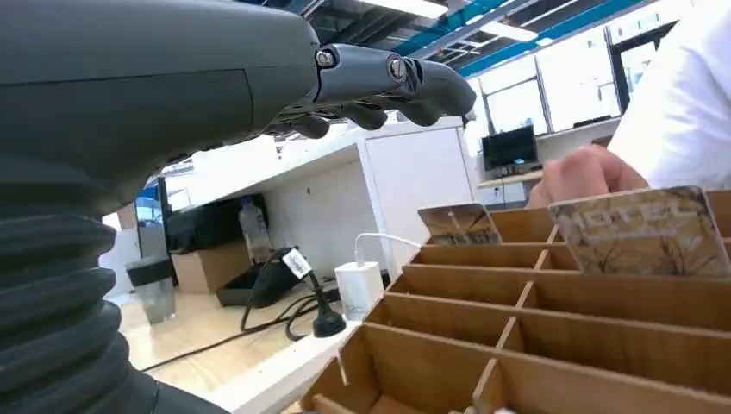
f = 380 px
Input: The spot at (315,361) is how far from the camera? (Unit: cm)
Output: 32 centimetres
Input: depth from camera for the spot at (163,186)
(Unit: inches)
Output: 36 inches
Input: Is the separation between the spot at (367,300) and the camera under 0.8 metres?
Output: yep
